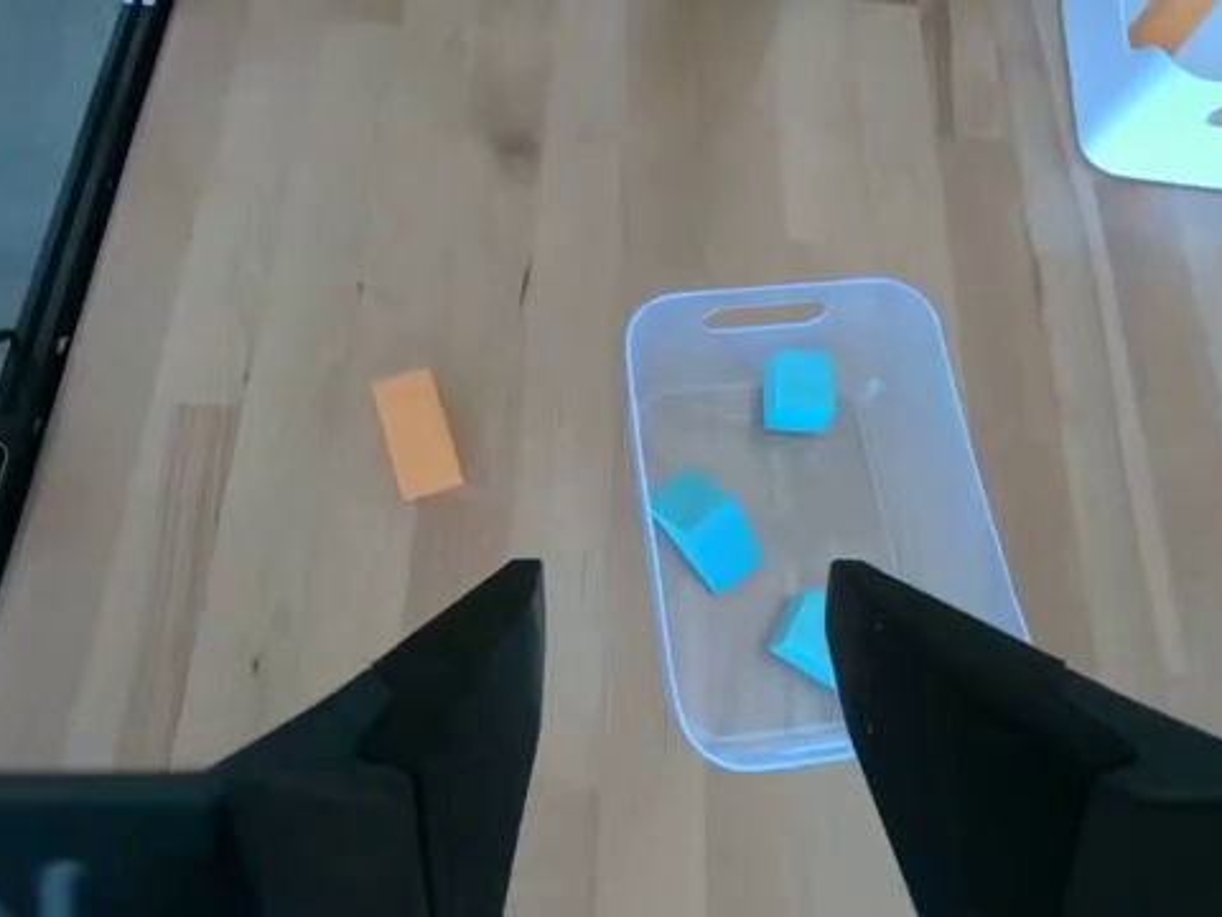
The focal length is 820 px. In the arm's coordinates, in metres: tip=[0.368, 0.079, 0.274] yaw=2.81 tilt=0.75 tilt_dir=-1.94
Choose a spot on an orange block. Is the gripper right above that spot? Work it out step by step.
Orange block: at (423, 454)
Spot straight below the gripper: (597, 730)
Gap right in the image ≈ -0.086 m
Gap up in the image ≈ 0.128 m
Image right, in the arm's axes = (cos(yaw), sin(yaw)) = (cos(2.81), sin(2.81)) = (-0.946, 0.326)
Image up, in the arm's axes = (-sin(yaw), cos(yaw)) = (-0.326, -0.946)
Move = gap right · image right + gap up · image up = -0.086 · (-0.946, 0.326) + 0.128 · (-0.326, -0.946) = (0.040, -0.149) m
New position = tip + move = (0.368, 0.079) + (0.040, -0.149) = (0.408, -0.070) m
Length of the move = √(0.040² + (-0.149)²) = 0.154 m
Lined up (within 0.02 m)? 0.154 ≥ 0.02, so no
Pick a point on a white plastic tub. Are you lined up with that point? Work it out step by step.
White plastic tub: at (864, 492)
Spot straight below the gripper: (597, 730)
Gap right in the image ≈ 0.136 m
Gap up in the image ≈ 0.116 m
Image right, in the arm's axes = (cos(yaw), sin(yaw)) = (cos(2.81), sin(2.81)) = (-0.946, 0.326)
Image up, in the arm's axes = (-sin(yaw), cos(yaw)) = (-0.326, -0.946)
Move = gap right · image right + gap up · image up = 0.136 · (-0.946, 0.326) + 0.116 · (-0.326, -0.946) = (-0.166, -0.065) m
New position = tip + move = (0.368, 0.079) + (-0.166, -0.065) = (0.202, 0.014) m
Length of the move = √((-0.166)² + (-0.065)²) = 0.178 m
Lined up (within 0.02 m)? 0.178 ≥ 0.02, so no
